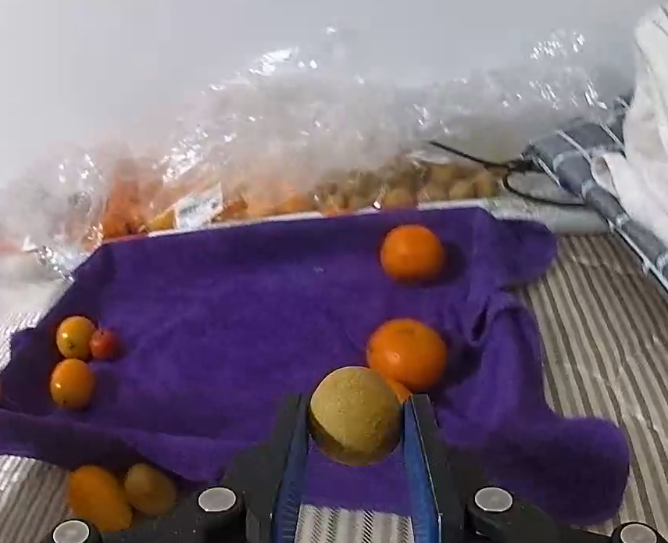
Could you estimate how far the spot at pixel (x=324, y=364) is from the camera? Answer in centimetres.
Around 27.9 centimetres.
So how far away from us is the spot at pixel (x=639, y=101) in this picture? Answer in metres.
Looks like 0.341 metres.
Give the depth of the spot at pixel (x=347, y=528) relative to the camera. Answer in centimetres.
Depth: 19.5 centimetres.
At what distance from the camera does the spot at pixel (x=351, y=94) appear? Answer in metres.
That's 0.405 metres.
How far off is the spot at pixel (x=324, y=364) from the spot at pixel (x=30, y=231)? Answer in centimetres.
About 40.2 centimetres apart.
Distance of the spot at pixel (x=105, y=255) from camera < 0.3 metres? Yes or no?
no
